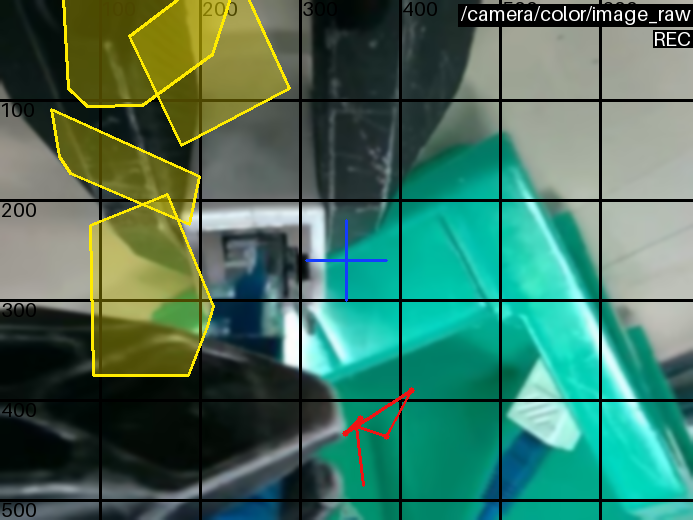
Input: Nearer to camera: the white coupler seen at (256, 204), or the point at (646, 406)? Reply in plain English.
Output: The white coupler seen at (256, 204), by the look of it.
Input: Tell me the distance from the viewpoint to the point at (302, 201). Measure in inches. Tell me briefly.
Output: Looks like 2.9 in.
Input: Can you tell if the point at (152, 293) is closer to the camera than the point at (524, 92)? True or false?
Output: false
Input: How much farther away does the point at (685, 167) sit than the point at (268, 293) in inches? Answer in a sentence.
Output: My estimate is 3.2 in.
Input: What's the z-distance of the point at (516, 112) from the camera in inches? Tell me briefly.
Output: Close to 4.9 in.
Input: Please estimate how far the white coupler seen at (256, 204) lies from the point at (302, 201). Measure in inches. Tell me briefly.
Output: 0.2 in or so.
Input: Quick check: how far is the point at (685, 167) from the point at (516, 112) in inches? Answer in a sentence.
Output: My estimate is 2.1 in.
